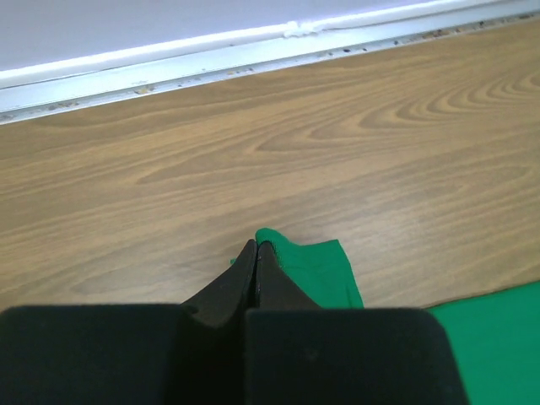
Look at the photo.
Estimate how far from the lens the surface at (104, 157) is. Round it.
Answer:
Approximately 0.26 meters.
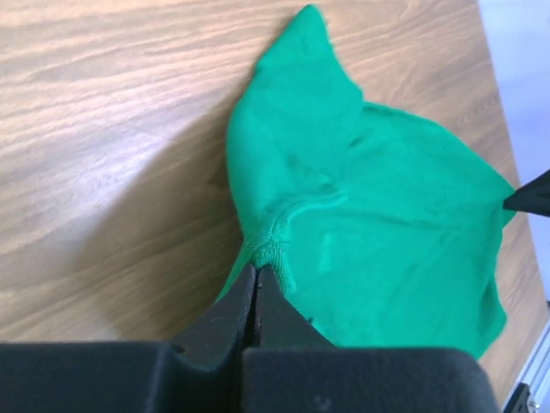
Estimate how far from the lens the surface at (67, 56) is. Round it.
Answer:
Approximately 0.24 meters.
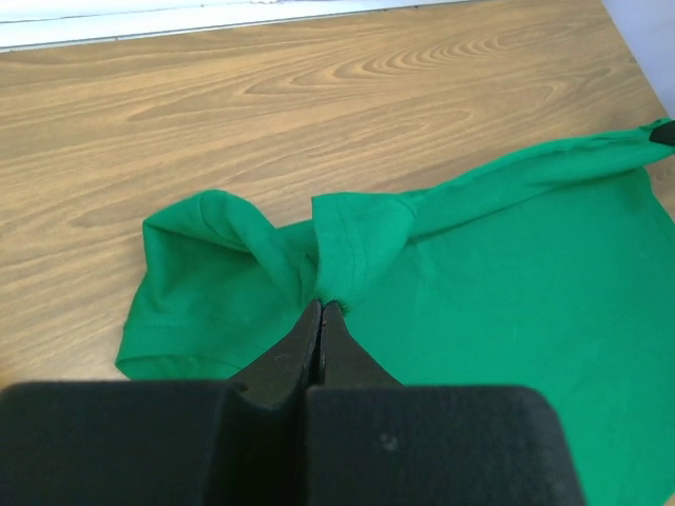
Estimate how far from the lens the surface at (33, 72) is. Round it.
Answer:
Approximately 0.30 meters.
